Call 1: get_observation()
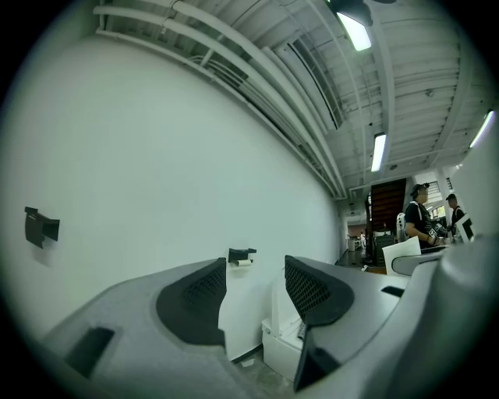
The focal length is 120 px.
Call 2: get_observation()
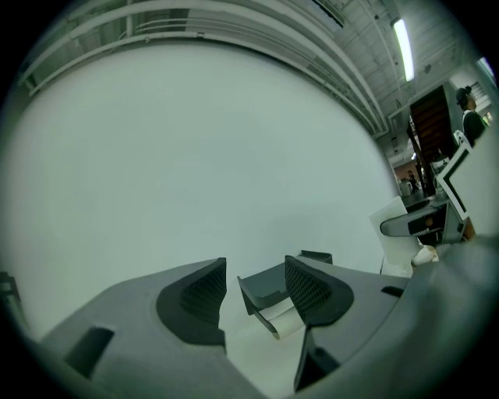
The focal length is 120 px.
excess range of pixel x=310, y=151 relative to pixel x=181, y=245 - 21.5 cm
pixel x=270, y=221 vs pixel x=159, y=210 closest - pixel x=159, y=210
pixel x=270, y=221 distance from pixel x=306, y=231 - 11.4 cm
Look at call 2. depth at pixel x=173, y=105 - 24.1 cm
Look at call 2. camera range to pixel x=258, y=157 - 29.0 cm
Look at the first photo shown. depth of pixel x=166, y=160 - 56.0 cm
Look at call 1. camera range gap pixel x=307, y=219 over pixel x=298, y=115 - 49.7 cm
